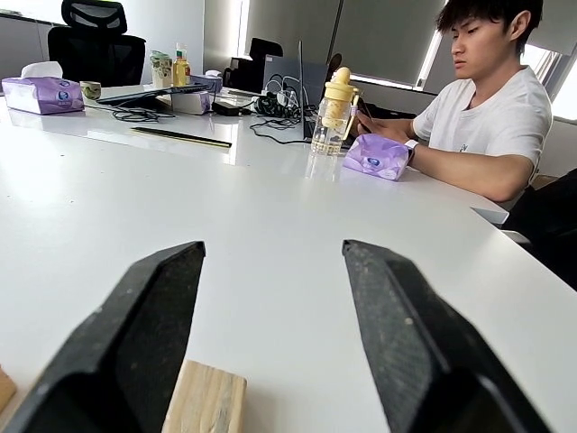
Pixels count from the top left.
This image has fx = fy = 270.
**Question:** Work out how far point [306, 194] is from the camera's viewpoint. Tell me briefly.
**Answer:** The camera sees point [306, 194] at a depth of 416 mm.

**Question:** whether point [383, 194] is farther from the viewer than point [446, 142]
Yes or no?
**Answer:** No

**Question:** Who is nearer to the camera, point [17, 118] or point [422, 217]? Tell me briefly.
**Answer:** Out of point [17, 118] and point [422, 217], closest to the camera is point [422, 217].

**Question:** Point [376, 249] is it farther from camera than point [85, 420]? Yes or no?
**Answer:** Yes

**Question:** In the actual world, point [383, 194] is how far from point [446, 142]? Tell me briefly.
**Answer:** The direct distance between point [383, 194] and point [446, 142] works out to 465 mm.

